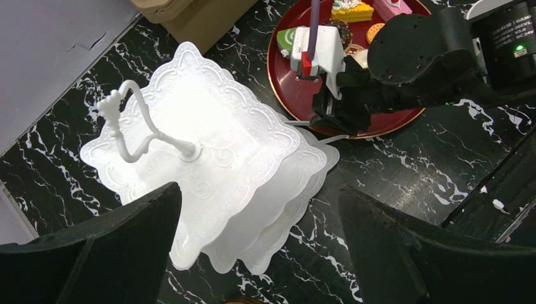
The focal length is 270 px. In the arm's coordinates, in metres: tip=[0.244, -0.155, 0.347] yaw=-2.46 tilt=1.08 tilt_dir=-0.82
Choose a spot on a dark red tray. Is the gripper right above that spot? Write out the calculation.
Dark red tray: at (294, 91)
Spot straight below the gripper: (281, 199)
Error right in the image ~ 0.018 m
Error up in the image ~ 0.202 m
Image right, in the arm's axes = (cos(yaw), sin(yaw)) = (cos(-2.46), sin(-2.46)) = (-0.777, -0.630)
Image up, in the arm's axes = (-sin(yaw), cos(yaw)) = (0.630, -0.777)
Move = error right * image right + error up * image up = 0.018 * (-0.777, -0.630) + 0.202 * (0.630, -0.777) = (0.113, -0.168) m
Goal = tip + move = (0.244, -0.155) + (0.113, -0.168) = (0.357, -0.323) m
Length of the move = sqrt(0.113**2 + (-0.168)**2) = 0.202 m
Lined up (within 0.02 m)? 0.202 >= 0.02, so no
